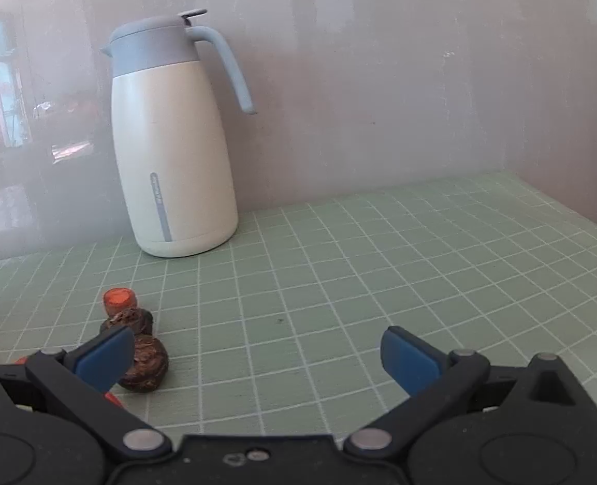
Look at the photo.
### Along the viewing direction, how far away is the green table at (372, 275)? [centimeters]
It's about 34.6cm away.

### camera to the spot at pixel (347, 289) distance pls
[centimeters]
I'd say 33.1cm.

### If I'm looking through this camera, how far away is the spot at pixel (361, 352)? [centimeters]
Estimated at 25.8cm.

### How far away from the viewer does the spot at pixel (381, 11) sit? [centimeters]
That's 46.2cm.

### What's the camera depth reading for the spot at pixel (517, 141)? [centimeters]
I'd say 58.2cm.

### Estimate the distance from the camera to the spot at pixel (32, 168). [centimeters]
44.7cm.

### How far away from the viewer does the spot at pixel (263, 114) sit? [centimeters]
Maybe 48.9cm.

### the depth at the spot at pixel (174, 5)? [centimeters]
The spot at pixel (174, 5) sits about 40.9cm away.

